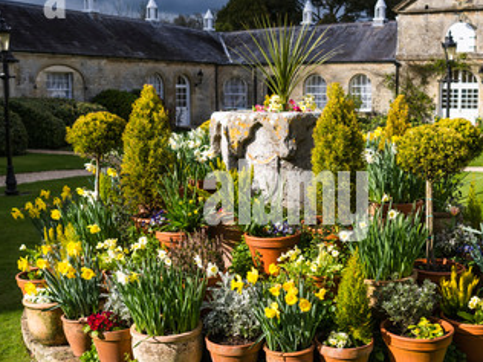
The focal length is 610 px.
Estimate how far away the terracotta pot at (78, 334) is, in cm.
472.3
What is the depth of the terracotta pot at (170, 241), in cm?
558.8
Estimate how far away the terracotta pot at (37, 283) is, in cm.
532.8
